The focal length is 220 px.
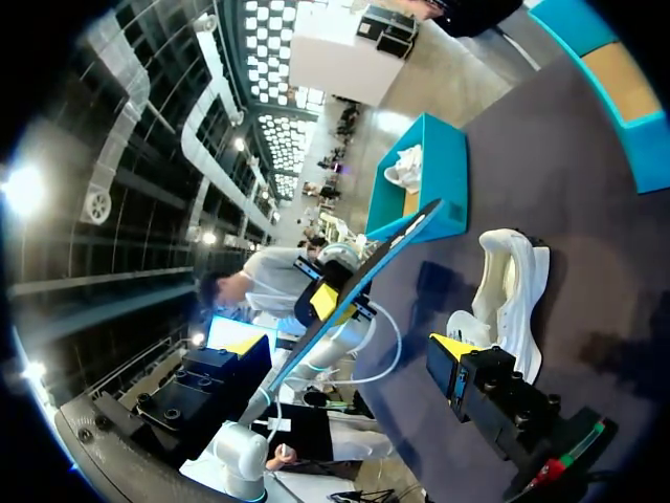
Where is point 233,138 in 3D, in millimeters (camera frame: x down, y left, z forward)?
(-3844, 3749, 5669)

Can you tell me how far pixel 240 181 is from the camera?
681.9 cm

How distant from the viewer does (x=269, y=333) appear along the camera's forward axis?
1.84 metres

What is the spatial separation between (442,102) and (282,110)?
624.0cm

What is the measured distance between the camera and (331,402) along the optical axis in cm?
286.1

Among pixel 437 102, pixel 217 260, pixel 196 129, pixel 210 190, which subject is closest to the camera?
pixel 437 102

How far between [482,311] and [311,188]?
7.39 meters

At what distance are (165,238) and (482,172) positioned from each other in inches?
254.77

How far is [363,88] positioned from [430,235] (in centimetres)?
599.8

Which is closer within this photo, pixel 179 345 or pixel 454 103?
pixel 454 103

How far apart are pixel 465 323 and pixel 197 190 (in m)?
6.89

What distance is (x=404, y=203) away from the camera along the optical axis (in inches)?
32.43

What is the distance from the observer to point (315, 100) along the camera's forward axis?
18.739 feet

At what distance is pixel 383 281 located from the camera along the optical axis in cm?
89.4

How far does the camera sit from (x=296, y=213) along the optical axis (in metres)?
7.26

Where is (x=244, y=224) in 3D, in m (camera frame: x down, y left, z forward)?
(-1.191, 3.815, 7.287)

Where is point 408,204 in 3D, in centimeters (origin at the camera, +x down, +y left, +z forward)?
(-19.7, -22.0, 78.6)

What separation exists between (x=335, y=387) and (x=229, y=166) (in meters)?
6.96

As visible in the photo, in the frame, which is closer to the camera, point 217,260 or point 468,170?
point 468,170

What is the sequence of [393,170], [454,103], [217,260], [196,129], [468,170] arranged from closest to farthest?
[468,170]
[393,170]
[454,103]
[196,129]
[217,260]

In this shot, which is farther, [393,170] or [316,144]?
[316,144]

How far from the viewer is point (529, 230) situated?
28.8cm

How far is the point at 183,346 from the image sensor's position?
5164 mm
